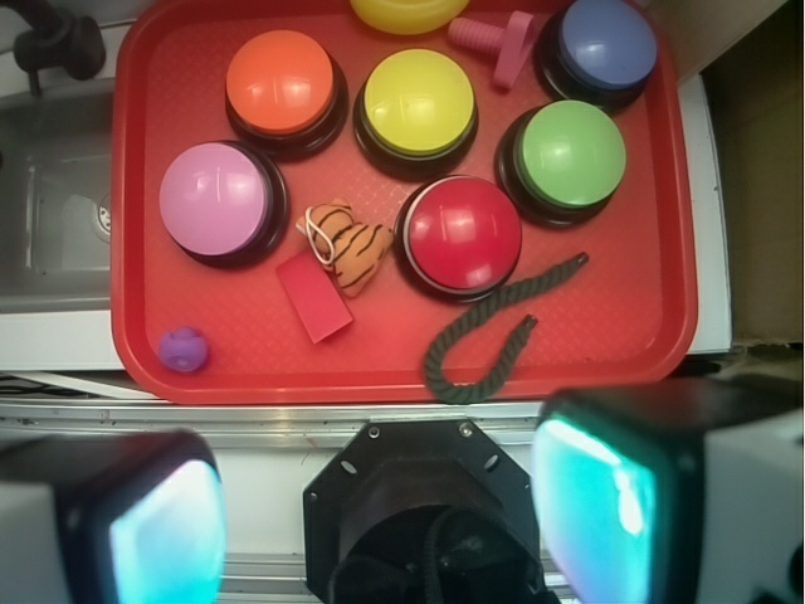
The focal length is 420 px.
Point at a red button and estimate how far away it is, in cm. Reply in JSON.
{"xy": [462, 232], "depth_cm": 25.5}
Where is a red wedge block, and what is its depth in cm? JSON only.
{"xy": [313, 297], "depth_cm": 27.3}
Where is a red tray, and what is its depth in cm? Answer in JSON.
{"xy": [642, 313], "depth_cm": 29.4}
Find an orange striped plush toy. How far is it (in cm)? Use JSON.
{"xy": [352, 246], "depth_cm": 25.4}
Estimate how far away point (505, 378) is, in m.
0.280
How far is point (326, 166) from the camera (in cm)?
29.1
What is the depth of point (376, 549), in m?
0.190
